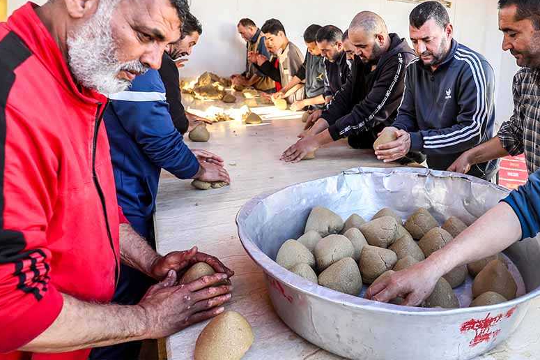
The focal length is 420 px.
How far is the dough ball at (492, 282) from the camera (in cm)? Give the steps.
Opposite edges: (472, 285), (517, 286)
Real span ≈ 10.4 cm
Apparent span = √((517 - 472)² + (286 - 285)²) = 45 px
Distance from the camera = focal length × real span / apparent span = 420 × 10.4 / 45 = 97.1 cm
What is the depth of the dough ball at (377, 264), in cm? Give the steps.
Opposite edges: (368, 244), (368, 284)
Real span ≈ 9.7 cm
Apparent span = 284 - 244 = 40 px
Distance from the camera = focal length × real span / apparent span = 420 × 9.7 / 40 = 101.8 cm
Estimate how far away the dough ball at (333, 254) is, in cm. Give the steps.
Opposite edges: (314, 258), (351, 242)
Real span ≈ 10.2 cm
Apparent span = √((351 - 314)² + (258 - 242)²) = 40 px
Distance from the camera = focal length × real span / apparent span = 420 × 10.2 / 40 = 107.1 cm
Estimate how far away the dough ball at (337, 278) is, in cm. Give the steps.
Opposite edges: (318, 276), (361, 276)
Real span ≈ 9.8 cm
Apparent span = 361 - 318 = 43 px
Distance from the camera = focal length × real span / apparent span = 420 × 9.8 / 43 = 95.7 cm
